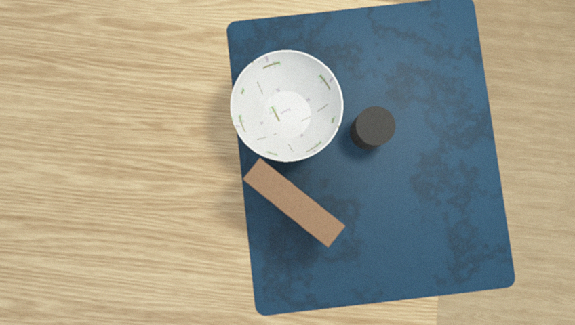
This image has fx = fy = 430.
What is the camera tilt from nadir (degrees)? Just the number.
4
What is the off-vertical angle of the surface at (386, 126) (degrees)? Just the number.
90
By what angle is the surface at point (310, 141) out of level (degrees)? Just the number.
58
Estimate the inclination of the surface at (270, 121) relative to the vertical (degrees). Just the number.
90
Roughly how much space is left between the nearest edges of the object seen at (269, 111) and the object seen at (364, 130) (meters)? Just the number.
0.02
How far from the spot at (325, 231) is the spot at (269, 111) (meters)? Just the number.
0.20
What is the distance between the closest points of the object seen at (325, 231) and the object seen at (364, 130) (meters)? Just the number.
0.10
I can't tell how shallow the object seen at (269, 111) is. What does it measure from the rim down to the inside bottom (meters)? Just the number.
0.07
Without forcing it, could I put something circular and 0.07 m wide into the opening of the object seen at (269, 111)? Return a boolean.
true
